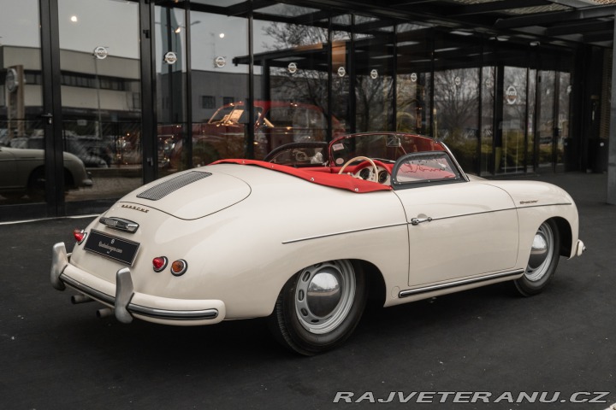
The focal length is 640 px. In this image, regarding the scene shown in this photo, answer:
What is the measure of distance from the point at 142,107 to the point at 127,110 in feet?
0.79

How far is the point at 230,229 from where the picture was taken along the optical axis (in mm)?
3492

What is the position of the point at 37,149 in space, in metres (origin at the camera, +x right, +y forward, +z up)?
(-3.77, 8.88, 0.77)

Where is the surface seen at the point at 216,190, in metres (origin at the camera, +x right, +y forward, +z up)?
(-0.56, 3.86, 0.09)

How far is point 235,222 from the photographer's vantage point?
139 inches

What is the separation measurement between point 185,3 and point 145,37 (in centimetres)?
95

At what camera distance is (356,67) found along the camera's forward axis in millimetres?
12586

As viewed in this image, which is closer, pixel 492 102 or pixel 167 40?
pixel 167 40

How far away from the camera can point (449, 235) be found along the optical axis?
14.1 ft

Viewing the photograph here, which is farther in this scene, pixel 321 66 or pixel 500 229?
pixel 321 66

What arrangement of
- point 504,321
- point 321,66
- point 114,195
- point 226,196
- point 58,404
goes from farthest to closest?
point 321,66
point 114,195
point 504,321
point 226,196
point 58,404

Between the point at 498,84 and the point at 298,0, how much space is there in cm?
690

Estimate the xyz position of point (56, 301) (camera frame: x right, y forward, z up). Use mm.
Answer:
(-1977, 5020, -758)

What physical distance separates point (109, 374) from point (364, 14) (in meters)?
10.4

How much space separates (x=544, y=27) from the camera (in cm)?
1622

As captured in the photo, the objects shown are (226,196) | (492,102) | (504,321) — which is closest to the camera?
(226,196)

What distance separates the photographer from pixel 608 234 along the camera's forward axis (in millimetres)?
8258

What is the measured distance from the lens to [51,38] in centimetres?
888

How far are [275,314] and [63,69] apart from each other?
6.87m

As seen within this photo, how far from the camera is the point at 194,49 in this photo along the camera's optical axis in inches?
409

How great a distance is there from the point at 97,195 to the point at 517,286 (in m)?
6.66

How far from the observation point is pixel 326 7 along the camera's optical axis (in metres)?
11.9

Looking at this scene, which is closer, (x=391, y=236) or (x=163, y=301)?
(x=163, y=301)
